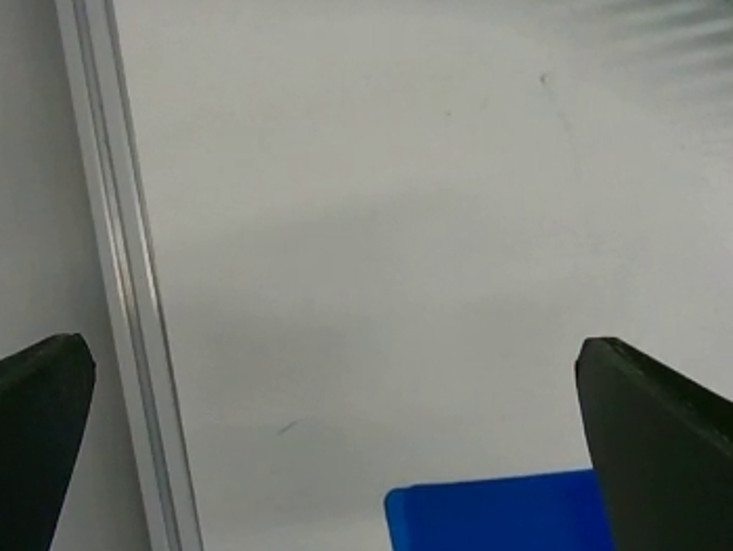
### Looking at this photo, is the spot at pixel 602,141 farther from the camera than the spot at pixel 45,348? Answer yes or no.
Yes

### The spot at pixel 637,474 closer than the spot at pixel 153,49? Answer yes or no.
Yes

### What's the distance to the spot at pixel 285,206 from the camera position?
33.6 cm

